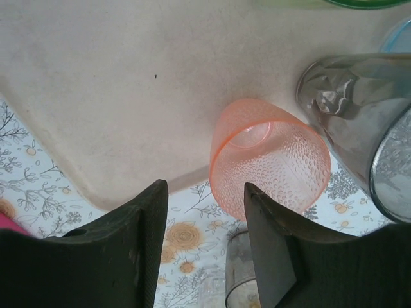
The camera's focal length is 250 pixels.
**Question:** depth of the point at (196, 228)
1: 308 mm
2: 169 mm
**Answer:** 1: 308 mm

**Question:** In this picture, how far from the camera is the point at (326, 67)?
1: 187 mm
2: 127 mm
**Answer:** 1: 187 mm

**Question:** Please tell me the depth of the point at (391, 278) as seen from the camera.
1: 19 mm
2: 35 mm
3: 64 mm
**Answer:** 2: 35 mm

**Question:** Give the depth of the point at (88, 120) relative to the camera.
1: 242 mm
2: 471 mm
**Answer:** 1: 242 mm

